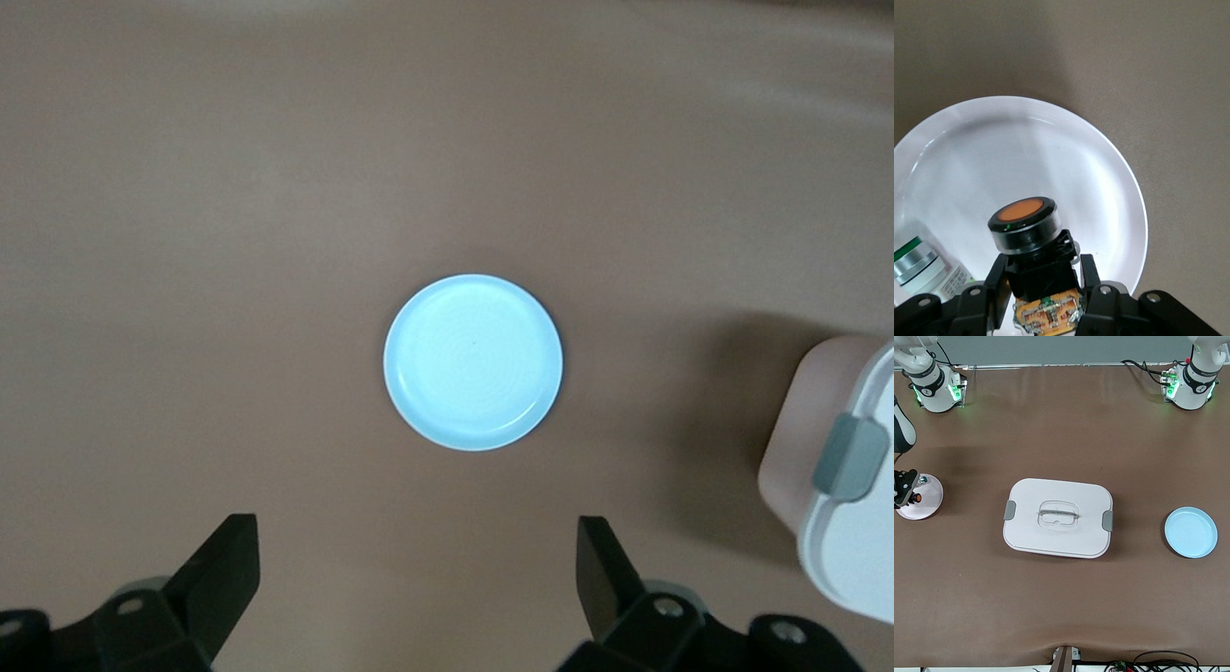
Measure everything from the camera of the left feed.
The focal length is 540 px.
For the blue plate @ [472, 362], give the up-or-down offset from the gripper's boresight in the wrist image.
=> Up by 5 millimetres
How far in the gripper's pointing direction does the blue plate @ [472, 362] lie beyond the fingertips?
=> 417 millimetres
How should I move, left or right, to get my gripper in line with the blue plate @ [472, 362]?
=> Right
